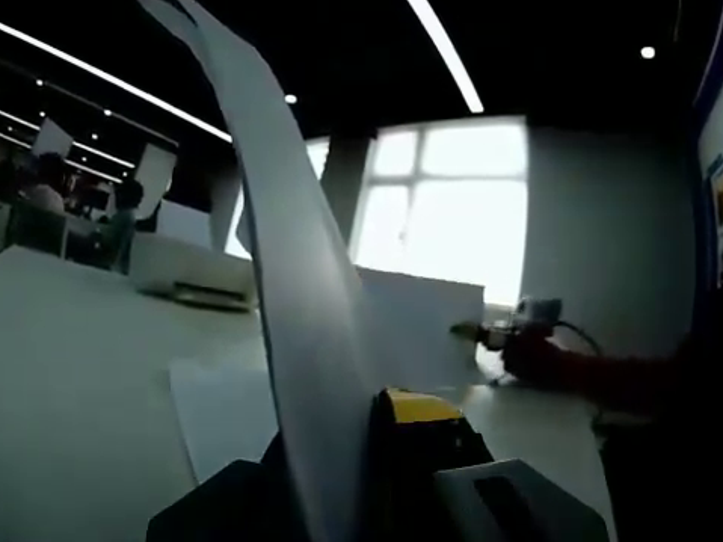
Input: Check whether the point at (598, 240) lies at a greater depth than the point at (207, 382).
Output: yes
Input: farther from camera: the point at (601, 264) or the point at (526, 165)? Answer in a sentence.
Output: Seen from the camera, of the point at (601, 264) and the point at (526, 165) the further one is the point at (526, 165).
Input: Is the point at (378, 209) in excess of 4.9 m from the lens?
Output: no
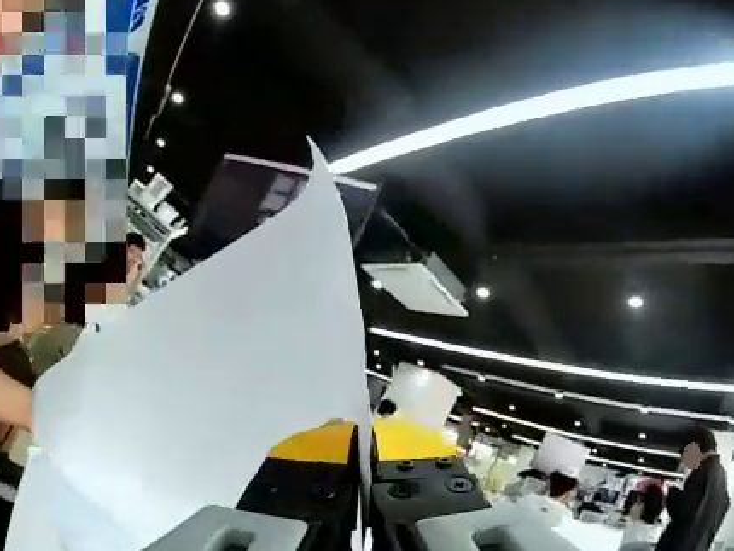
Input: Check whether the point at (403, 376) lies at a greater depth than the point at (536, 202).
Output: yes
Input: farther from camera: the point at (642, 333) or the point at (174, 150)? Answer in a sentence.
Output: Seen from the camera, of the point at (642, 333) and the point at (174, 150) the further one is the point at (174, 150).
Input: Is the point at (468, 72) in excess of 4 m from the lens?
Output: no
